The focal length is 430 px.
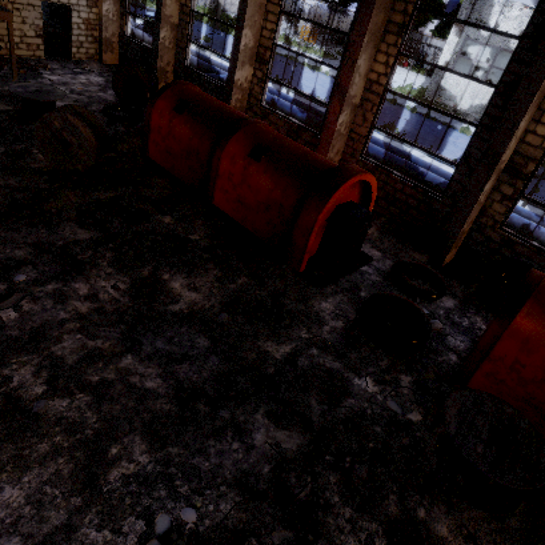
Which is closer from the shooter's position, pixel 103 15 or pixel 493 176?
pixel 493 176

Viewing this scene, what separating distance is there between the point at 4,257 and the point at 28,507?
184 inches

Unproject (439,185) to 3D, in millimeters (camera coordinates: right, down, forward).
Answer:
(5875, -3075, 14743)

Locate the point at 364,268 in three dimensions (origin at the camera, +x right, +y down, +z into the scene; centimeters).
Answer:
(230, -13, 1053)

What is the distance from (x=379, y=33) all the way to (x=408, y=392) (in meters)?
9.37

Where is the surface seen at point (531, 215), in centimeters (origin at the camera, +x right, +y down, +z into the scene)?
(870, -196, 1407)

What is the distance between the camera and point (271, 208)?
9.75 m

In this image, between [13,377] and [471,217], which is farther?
[471,217]

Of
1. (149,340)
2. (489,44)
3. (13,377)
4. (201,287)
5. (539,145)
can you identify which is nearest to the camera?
(13,377)

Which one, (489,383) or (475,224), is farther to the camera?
(475,224)

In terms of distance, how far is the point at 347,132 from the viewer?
12.9 m

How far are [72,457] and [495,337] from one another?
652cm

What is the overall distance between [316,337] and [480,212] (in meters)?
6.18

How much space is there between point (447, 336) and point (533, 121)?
5.41 m

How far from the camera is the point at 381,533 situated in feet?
18.3

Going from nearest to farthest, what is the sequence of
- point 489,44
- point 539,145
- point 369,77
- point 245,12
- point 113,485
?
point 113,485 → point 539,145 → point 369,77 → point 245,12 → point 489,44

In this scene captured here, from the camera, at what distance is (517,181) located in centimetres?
1025

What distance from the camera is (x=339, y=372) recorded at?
7475mm

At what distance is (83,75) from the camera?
58.0 feet

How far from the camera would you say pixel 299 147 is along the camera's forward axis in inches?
392

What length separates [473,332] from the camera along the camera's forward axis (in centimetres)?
960

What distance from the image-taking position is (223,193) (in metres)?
10.7

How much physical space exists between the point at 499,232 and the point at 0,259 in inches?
443
